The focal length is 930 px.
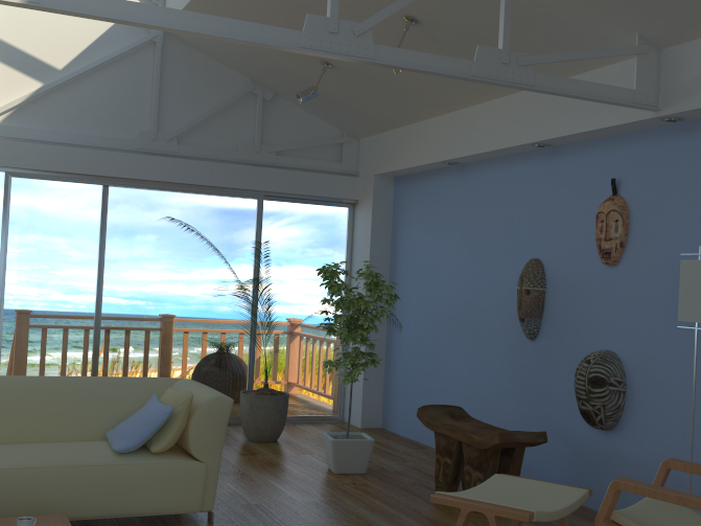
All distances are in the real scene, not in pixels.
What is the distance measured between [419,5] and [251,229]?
10.3ft

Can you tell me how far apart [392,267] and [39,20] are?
137 inches

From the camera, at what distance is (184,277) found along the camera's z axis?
780 centimetres

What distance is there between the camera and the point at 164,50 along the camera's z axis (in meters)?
7.77

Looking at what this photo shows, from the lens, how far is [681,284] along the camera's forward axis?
445 cm

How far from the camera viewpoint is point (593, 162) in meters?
5.54

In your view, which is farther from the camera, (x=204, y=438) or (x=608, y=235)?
(x=608, y=235)

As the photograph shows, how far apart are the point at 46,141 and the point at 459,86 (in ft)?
10.8

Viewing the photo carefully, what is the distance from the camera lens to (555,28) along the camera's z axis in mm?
5005

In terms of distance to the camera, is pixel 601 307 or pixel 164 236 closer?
pixel 601 307

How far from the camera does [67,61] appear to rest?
7472 millimetres

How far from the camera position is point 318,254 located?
328 inches

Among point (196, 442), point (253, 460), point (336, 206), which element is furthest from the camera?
point (336, 206)

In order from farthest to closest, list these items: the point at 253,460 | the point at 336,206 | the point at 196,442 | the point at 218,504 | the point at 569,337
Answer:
the point at 336,206
the point at 253,460
the point at 569,337
the point at 218,504
the point at 196,442

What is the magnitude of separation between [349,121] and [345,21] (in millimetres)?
3976

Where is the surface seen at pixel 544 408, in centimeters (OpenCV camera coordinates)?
(124, 93, 587)

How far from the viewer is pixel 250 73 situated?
789 cm

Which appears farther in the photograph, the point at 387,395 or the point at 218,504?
the point at 387,395

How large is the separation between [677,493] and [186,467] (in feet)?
8.07

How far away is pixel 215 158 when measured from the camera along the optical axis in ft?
25.9

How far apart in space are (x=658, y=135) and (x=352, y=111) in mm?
3231

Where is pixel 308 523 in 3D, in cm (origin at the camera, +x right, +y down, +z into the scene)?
(-22, 135, 482)

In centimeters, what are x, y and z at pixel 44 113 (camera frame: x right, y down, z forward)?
(-239, -117, 741)
